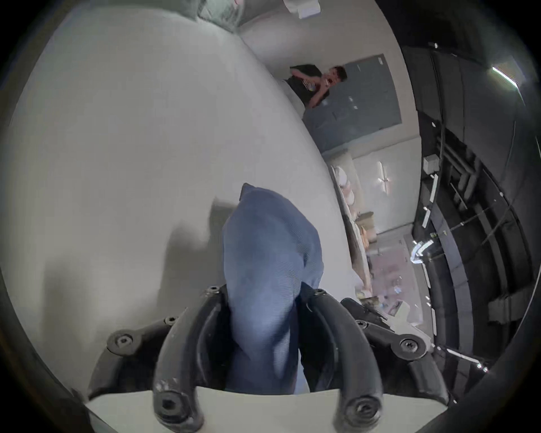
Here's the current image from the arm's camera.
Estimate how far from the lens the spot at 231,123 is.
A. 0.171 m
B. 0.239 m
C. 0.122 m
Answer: B
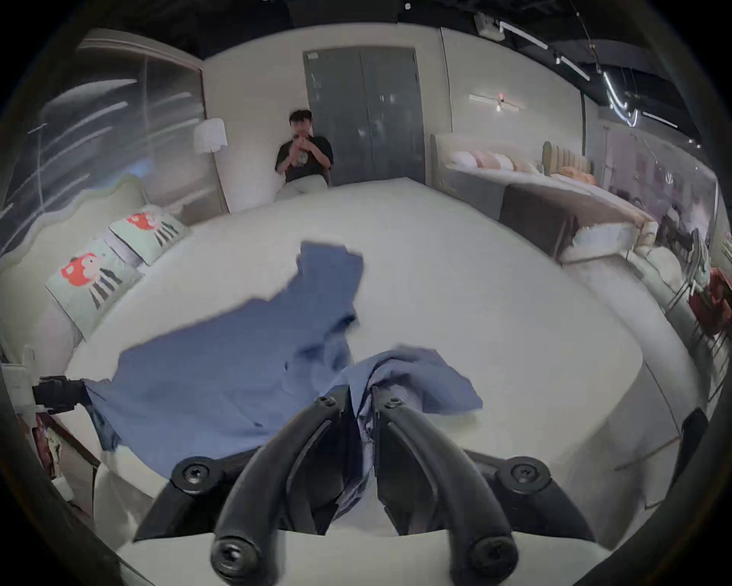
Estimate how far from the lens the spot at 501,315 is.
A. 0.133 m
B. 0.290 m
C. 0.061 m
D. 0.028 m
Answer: B
